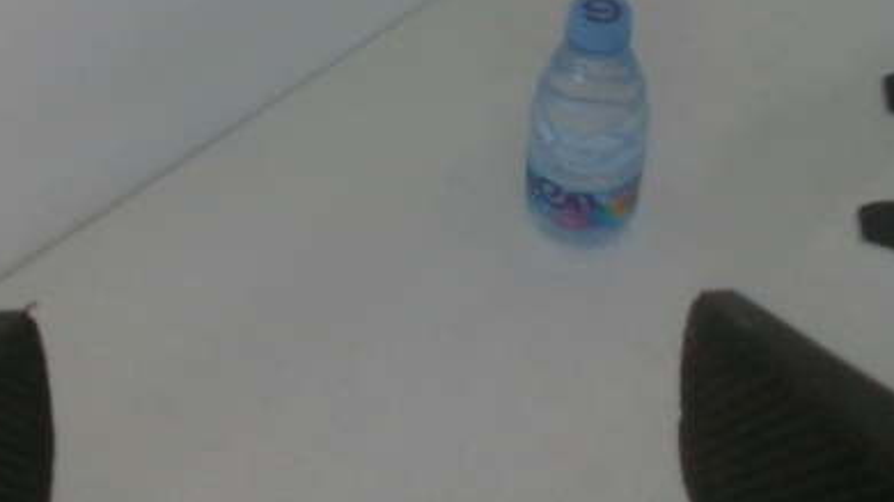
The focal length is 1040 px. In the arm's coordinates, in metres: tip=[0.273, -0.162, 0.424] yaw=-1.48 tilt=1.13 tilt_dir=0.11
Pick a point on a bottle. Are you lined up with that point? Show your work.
Bottle: at (585, 147)
Spot straight below the gripper: below the image
Offset right in the image ≈ 0.112 m
Offset up in the image ≈ 0.305 m
Image right, in the arm's axes = (cos(yaw), sin(yaw)) = (cos(-1.48), sin(-1.48)) = (0.091, -0.996)
Image up, in the arm's axes = (-sin(yaw), cos(yaw)) = (0.996, 0.091)
Move = offset right × image right + offset up × image up = 0.112 × (0.091, -0.996) + 0.305 × (0.996, 0.091) = (0.314, -0.084) m
Goal = tip + move = (0.273, -0.162) + (0.314, -0.084) = (0.587, -0.246) m
Length of the move = √(0.314² + (-0.084)²) = 0.325 m
Lined up (within 0.02 m)? 0.325 ≥ 0.02, so no
